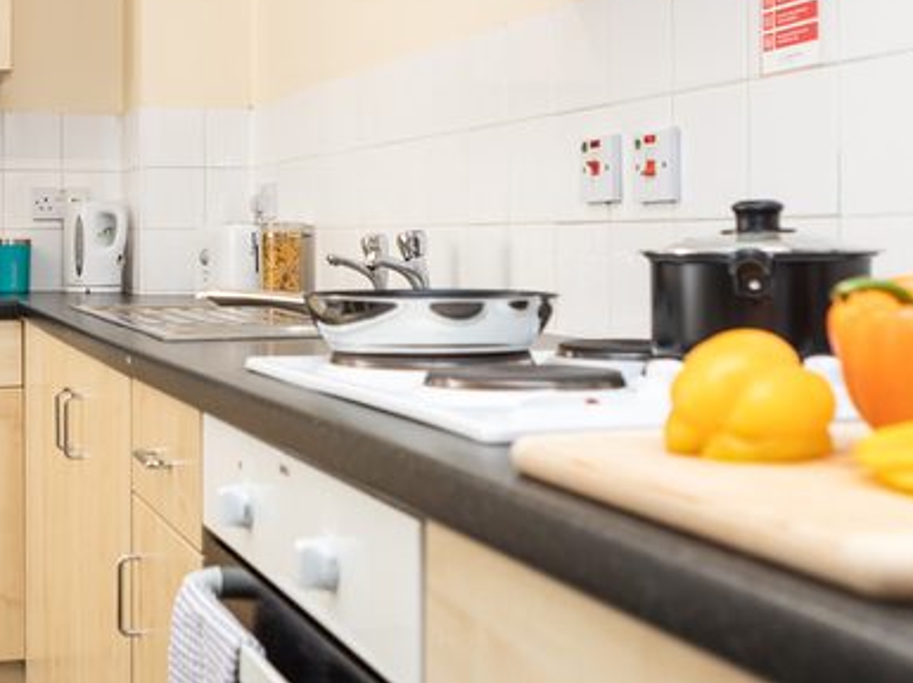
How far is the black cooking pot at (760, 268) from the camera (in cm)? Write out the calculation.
Endpoints: (641, 254), (877, 254)
Actual size ≈ 21.0 cm
Size in the image = 877 − 641 = 236 px
Focal length ≈ 1440 px
Depth = focal length × actual size ÷ size in the image = 1440 × 21.0 ÷ 236 = 128.1 cm
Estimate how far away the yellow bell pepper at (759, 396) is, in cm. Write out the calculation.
Endpoints: (668, 403), (836, 402)
Actual size ≈ 9.2 cm
Size in the image = √((836 − 668)² + (403 − 402)²) = 168 px
Depth = focal length × actual size ÷ size in the image = 1440 × 9.2 ÷ 168 = 78.9 cm
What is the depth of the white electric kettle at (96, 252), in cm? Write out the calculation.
Endpoints: (96, 199), (96, 293)
Actual size ≈ 22.8 cm
Size in the image = 293 − 199 = 94 px
Depth = focal length × actual size ÷ size in the image = 1440 × 22.8 ÷ 94 = 349.3 cm
